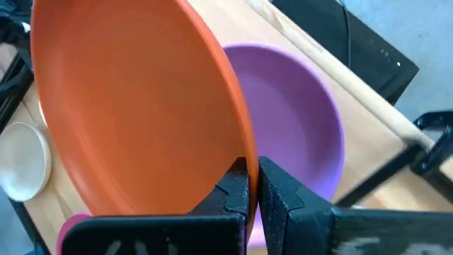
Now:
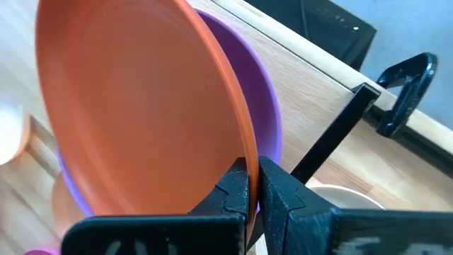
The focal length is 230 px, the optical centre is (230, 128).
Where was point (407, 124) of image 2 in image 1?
[441, 168]
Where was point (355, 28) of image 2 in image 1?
[398, 64]
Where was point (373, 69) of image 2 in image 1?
[407, 102]
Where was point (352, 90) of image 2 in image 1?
[401, 138]
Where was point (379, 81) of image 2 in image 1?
[417, 123]
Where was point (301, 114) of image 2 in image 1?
[357, 149]
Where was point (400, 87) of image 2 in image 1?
[439, 134]
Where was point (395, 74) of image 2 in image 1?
[435, 121]
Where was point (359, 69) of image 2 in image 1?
[394, 102]
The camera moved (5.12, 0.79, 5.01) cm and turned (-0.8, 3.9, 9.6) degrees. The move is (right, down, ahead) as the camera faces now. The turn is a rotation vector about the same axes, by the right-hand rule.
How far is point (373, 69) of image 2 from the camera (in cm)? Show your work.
Match in image 1: (407, 102)
Lens distortion: small
Without the rotation = (407, 102) rotated by (0.8, -3.9, -9.6) degrees = (377, 73)
Disparity in x = 377 − 373 = 4 px, too small to triangulate
Estimated depth ≈ 101.2 cm
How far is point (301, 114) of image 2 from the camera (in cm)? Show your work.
Match in image 1: (357, 149)
Lens distortion: small
Without the rotation = (357, 149) rotated by (0.8, -3.9, -9.6) degrees = (339, 126)
Disparity in x = 339 − 301 = 38 px
Pixels from centre = 339 − 230 = 109 px
Depth = (focal length × move right − pixels from centre × move ahead) / disparity = (230 × 5.12 − 109 × 5.01) / 38 = (1177.6 − 546.09) / 38 = 631.51 / 38 = 16.6 cm
